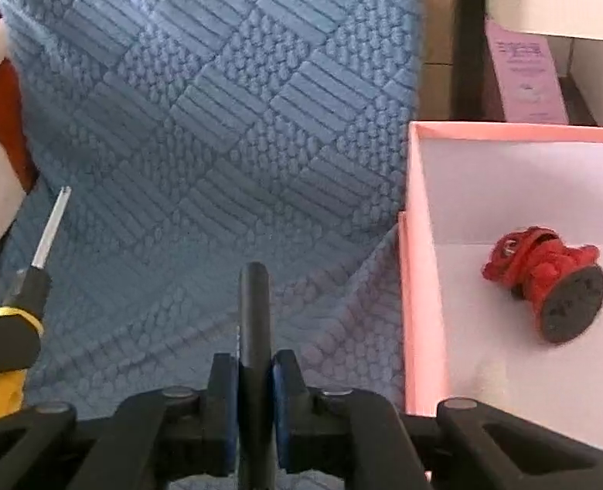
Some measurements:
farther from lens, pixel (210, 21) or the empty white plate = No empty white plate visible
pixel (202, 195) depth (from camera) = 49.2 cm
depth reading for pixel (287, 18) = 40.2 cm
